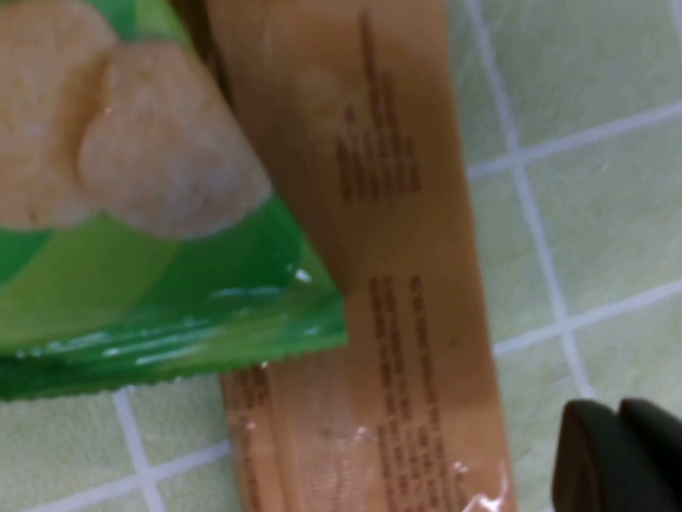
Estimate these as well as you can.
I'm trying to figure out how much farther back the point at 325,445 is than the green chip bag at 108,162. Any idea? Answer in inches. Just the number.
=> 1.6
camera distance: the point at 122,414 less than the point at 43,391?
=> No.
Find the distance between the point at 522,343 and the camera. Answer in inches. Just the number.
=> 6.5
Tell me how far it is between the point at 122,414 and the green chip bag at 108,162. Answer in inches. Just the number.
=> 2.6
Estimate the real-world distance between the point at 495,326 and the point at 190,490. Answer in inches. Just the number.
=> 3.0
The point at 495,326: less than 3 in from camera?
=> No.
